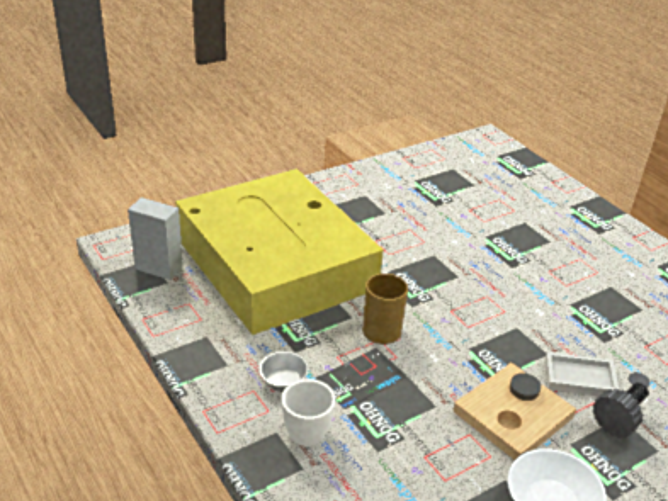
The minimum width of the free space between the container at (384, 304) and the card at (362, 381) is 0.8 cm.
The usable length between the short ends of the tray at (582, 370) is 6.5 cm.
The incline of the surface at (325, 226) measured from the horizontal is 0 deg.
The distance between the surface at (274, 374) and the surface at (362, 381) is 9.5 cm.
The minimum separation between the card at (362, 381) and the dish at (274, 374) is 1.3 cm.
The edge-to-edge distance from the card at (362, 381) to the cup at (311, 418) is 3.0 cm.
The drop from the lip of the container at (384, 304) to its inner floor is 6.0 cm.
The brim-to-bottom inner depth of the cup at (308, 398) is 4.7 cm.
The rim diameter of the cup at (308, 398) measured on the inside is 4.6 cm.
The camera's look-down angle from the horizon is 36 deg.
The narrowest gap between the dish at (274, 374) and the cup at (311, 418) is 2.7 cm.
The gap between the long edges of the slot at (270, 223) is 3.4 cm.
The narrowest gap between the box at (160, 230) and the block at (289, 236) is 1.8 cm.
